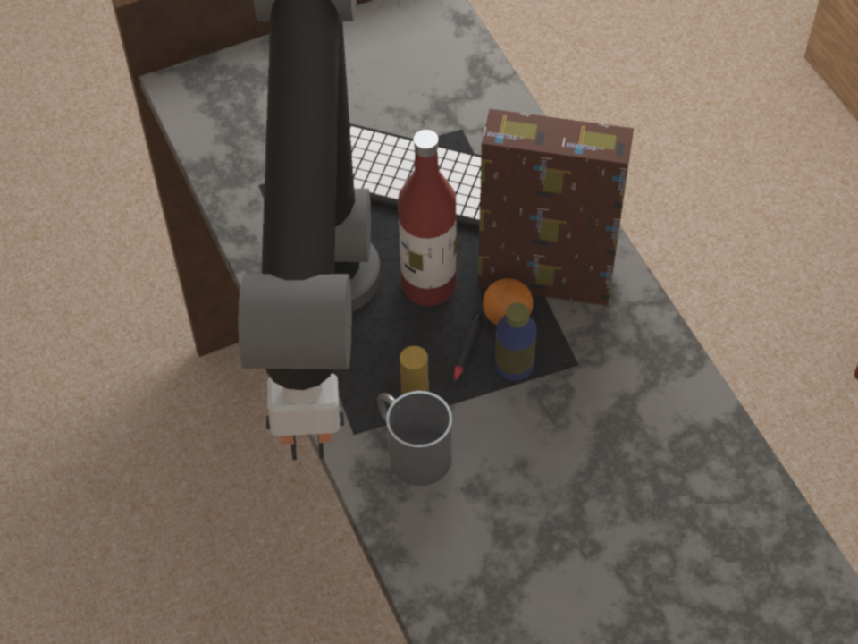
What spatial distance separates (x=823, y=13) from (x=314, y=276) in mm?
2089

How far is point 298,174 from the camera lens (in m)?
1.62

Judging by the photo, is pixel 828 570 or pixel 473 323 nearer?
pixel 828 570

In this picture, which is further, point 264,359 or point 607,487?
point 607,487

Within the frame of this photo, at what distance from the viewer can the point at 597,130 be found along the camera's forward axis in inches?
75.47

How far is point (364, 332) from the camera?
2109 mm

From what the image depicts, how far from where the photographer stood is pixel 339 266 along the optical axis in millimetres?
2080

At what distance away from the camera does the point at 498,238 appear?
2.05 meters

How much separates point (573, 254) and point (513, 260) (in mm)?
86

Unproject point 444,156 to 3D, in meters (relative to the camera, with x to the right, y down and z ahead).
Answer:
(0.023, -0.243, 2.270)

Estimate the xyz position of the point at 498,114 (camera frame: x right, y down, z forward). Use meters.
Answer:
(0.087, -0.259, 1.933)

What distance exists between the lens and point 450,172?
2249 millimetres

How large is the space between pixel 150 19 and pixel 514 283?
707mm

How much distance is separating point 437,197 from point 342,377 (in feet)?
0.93

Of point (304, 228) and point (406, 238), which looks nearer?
point (304, 228)

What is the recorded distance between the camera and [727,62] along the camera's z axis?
3.47 meters

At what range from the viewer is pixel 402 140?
7.498 ft
